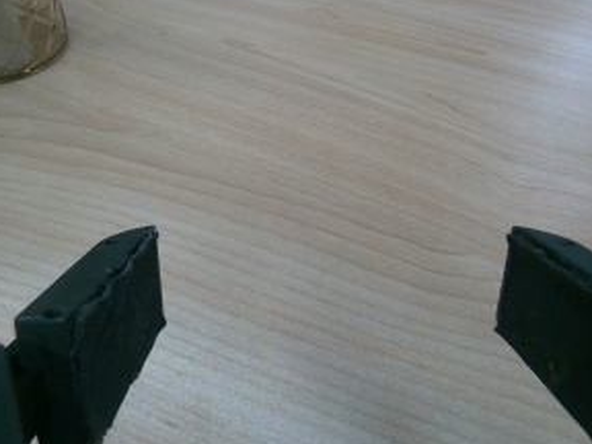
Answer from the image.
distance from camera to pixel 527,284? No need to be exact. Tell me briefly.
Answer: 85 millimetres.
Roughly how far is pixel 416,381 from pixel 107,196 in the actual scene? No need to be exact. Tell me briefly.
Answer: Close to 135 millimetres.
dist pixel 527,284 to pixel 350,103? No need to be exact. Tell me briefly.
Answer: Around 159 millimetres.
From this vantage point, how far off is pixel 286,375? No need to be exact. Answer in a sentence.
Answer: Its depth is about 140 millimetres.
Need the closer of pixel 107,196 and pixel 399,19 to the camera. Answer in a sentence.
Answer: It looks like pixel 107,196 is nearer.
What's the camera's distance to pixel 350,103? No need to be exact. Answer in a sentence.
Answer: I'd say 226 millimetres.
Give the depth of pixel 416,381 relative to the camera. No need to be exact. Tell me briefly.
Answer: Looks like 142 millimetres.
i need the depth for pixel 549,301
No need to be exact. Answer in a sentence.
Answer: The depth is 79 millimetres.
